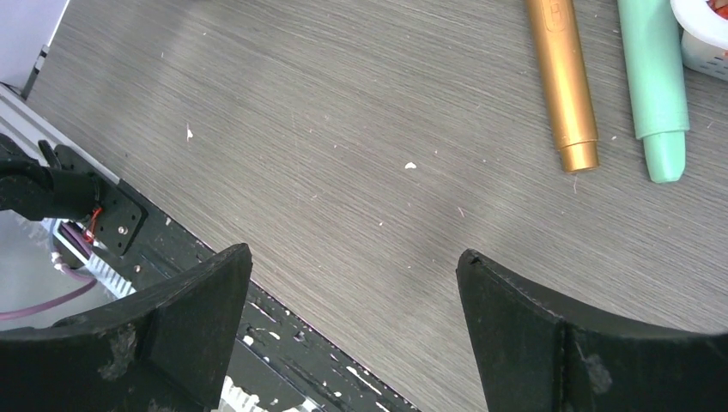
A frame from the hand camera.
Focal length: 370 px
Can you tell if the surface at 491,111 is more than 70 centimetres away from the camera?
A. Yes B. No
B. No

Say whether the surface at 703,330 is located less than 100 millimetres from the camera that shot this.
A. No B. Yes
A. No

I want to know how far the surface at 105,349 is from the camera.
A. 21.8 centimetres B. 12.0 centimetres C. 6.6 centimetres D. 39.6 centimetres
C. 6.6 centimetres

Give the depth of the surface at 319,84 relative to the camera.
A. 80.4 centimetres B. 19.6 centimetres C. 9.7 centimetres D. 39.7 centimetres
D. 39.7 centimetres

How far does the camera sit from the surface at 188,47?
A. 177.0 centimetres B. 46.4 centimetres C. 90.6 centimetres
B. 46.4 centimetres

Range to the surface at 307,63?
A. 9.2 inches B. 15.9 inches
B. 15.9 inches

